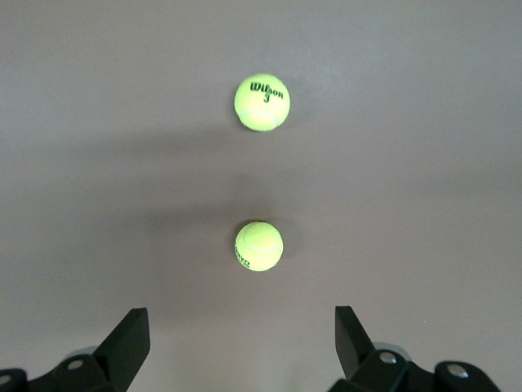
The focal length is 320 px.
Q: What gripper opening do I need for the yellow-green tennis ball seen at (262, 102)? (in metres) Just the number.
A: 0.066
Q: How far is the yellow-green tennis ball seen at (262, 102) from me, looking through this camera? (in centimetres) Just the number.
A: 36.0
